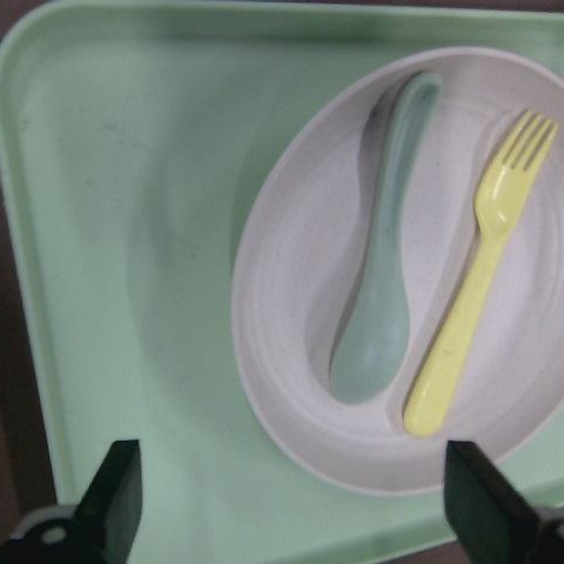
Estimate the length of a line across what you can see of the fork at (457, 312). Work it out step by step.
Actual span ≈ 15.9 cm
Endpoints: (411, 432), (536, 111)
Apparent span = √((536 − 411)² + (432 − 111)²) = 344 px
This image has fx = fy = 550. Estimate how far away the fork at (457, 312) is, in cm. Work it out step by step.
Distance = focal length × actual span ÷ apparent span = 550 × 15.9 ÷ 344 = 25.4 cm
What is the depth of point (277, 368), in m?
0.23
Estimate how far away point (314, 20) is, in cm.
20.6
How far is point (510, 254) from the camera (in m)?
0.27
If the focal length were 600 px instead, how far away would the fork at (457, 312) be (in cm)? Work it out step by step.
Distance = focal length × actual span ÷ apparent span = 600 × 15.9 ÷ 344 = 27.7 cm
